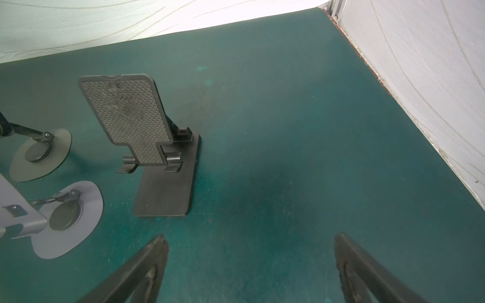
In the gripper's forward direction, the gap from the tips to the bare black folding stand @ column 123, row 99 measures 0.099 m.
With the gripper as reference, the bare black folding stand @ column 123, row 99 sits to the left.
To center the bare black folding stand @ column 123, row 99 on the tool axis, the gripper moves 0.115 m left and 0.053 m up.
